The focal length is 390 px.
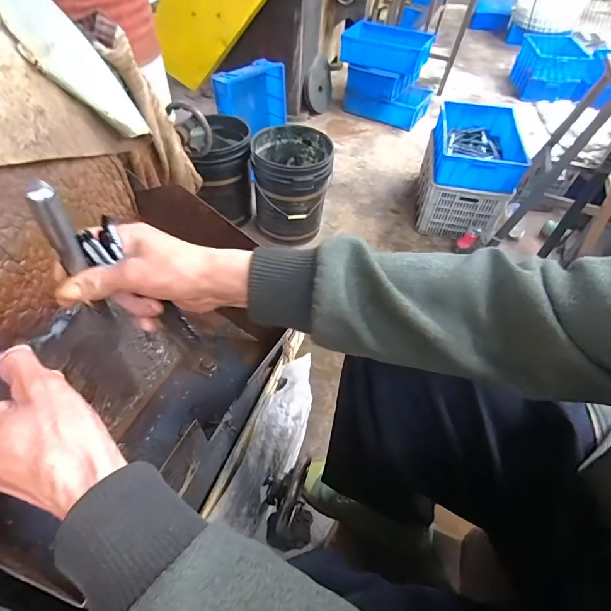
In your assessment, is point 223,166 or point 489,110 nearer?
point 223,166

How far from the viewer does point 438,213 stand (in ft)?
6.30

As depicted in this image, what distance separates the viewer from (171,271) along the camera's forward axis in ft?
1.02

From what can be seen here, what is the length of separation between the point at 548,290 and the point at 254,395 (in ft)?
1.19

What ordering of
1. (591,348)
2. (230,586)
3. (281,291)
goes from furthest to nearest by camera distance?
(281,291) → (591,348) → (230,586)

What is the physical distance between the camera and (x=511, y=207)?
1.83 meters

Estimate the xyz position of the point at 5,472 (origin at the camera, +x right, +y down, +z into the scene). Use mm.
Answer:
(-173, 96, 211)

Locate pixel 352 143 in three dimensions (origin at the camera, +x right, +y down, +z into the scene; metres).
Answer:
(0.301, -1.071, 2.597)

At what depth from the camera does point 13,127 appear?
15.66 inches

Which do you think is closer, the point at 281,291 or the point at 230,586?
the point at 230,586

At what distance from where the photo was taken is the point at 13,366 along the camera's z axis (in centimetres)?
23.6

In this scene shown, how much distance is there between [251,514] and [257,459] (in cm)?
8.9

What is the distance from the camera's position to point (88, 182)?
486 mm

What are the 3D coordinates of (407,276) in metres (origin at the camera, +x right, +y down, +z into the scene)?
(0.080, -0.022, 0.310)

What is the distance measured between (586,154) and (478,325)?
2216 mm

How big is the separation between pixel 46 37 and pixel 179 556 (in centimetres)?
54.8

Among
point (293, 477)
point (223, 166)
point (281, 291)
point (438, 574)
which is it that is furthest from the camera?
point (223, 166)

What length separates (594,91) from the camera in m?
1.54

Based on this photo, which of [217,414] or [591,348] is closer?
[591,348]

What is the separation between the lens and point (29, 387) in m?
0.23

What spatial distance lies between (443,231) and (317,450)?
129.9 cm

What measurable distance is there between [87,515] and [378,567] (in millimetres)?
766

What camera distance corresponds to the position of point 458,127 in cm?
201.2
